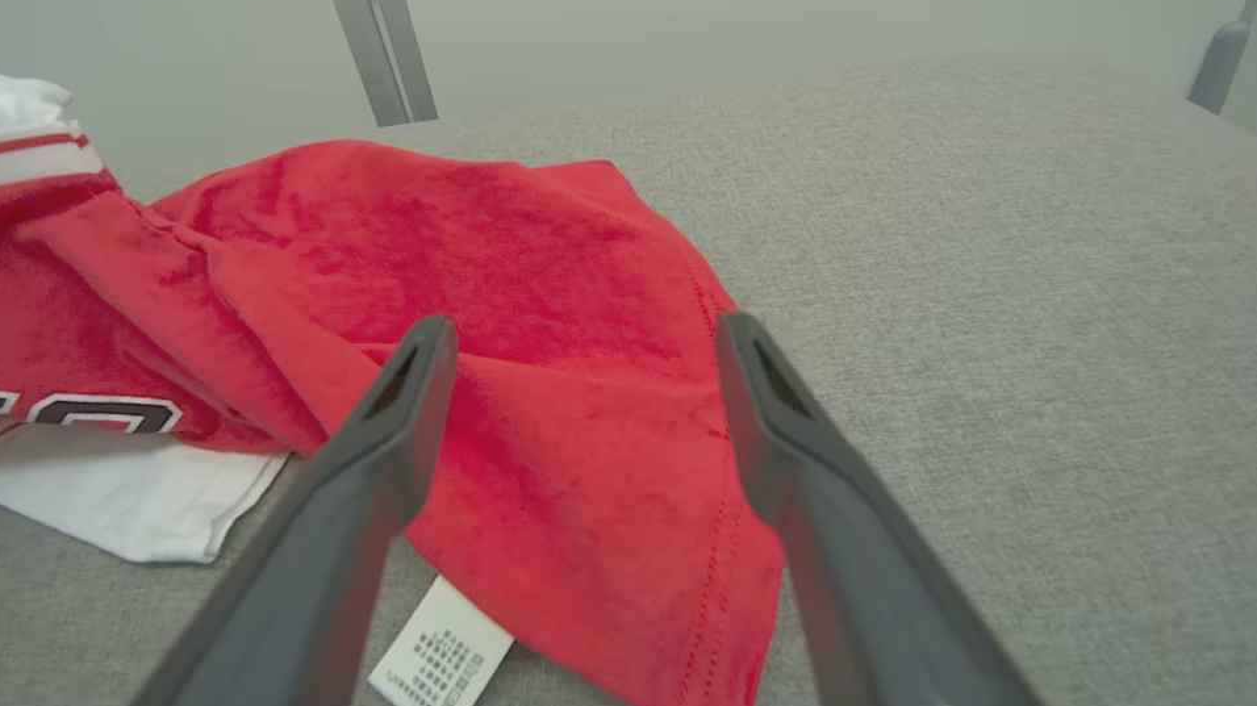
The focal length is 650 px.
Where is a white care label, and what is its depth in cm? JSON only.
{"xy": [437, 658], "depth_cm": 16.8}
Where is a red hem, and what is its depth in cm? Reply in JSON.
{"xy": [739, 600], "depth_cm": 15.3}
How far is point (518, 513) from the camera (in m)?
0.175
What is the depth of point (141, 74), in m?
0.750
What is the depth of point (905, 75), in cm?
41.4
